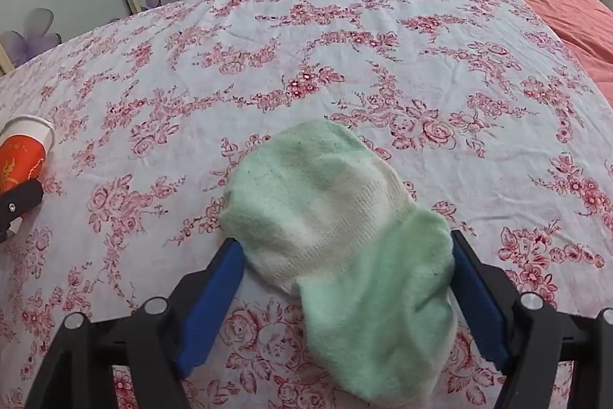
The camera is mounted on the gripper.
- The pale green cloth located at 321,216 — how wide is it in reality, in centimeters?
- 5.6 cm.
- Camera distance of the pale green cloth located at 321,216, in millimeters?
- 123 mm.
